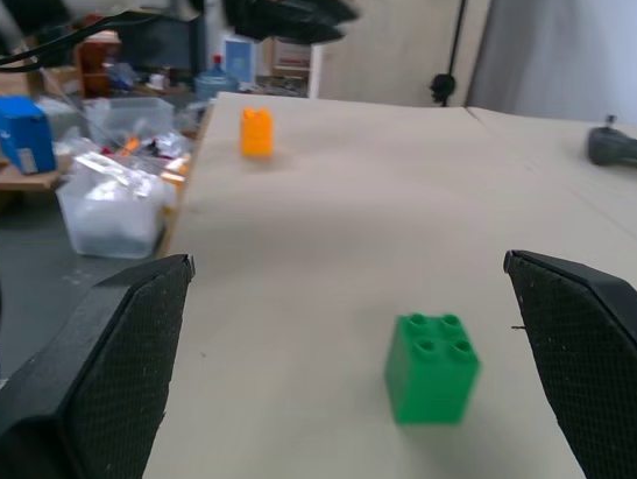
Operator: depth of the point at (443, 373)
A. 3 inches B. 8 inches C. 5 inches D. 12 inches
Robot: B.
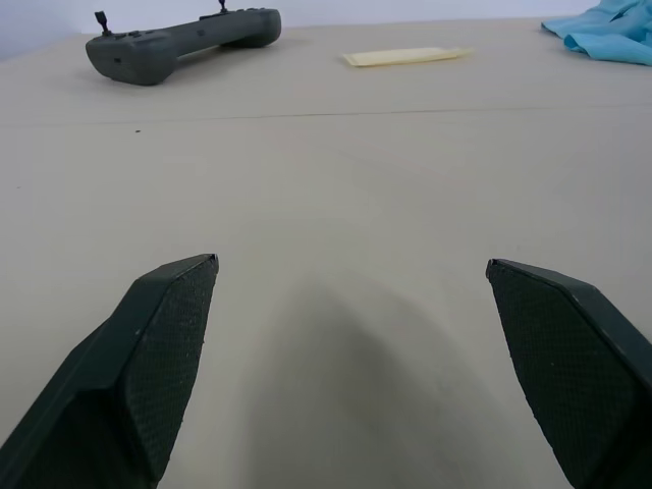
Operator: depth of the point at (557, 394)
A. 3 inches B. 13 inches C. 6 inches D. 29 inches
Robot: A.
